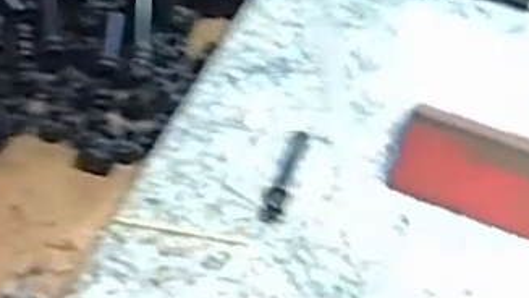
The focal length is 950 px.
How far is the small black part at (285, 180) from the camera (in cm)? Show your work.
Edges: (300, 131), (266, 223)
Real size: about 4.3 cm
Size in pixels = sqrt((300 - 266)^2 + (223 - 131)^2) = 98 px
Distance from the camera = focal length * real size / size in pixels = 950 * 4.3 / 98 = 41.7 cm
